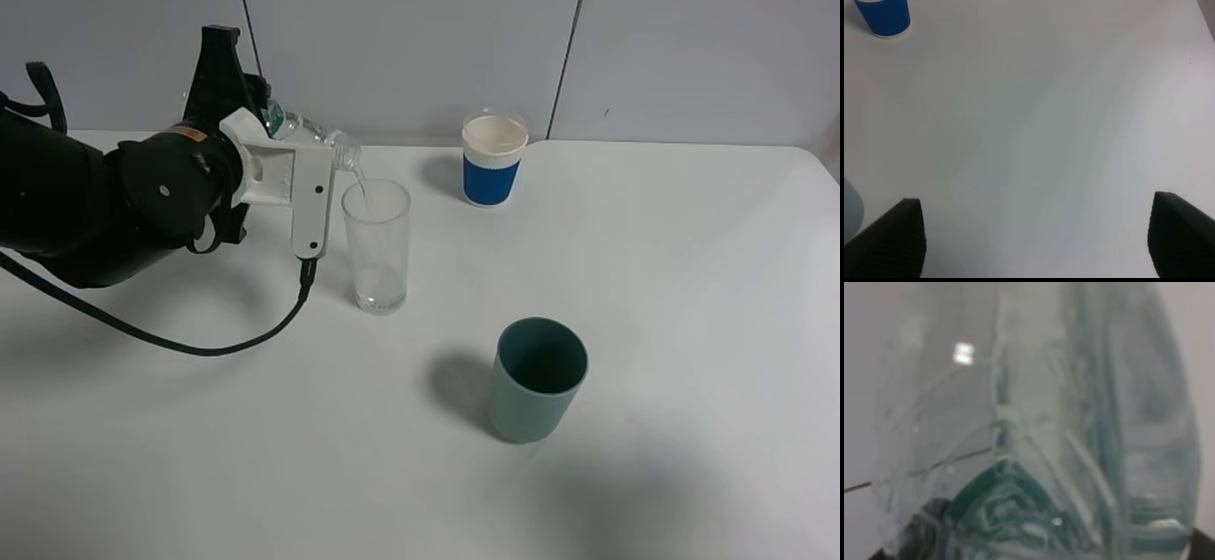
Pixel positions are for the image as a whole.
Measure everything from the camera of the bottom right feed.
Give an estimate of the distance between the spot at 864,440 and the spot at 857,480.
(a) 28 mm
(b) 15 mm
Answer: (a)
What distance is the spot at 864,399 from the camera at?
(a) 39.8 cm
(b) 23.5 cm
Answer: (b)
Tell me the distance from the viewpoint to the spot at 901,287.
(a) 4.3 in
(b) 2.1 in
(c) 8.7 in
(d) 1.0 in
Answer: (c)
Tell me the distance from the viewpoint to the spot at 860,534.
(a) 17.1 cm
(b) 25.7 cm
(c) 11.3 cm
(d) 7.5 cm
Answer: (b)
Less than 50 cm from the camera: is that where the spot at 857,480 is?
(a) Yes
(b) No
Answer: (a)
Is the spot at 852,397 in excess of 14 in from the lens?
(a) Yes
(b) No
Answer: (b)
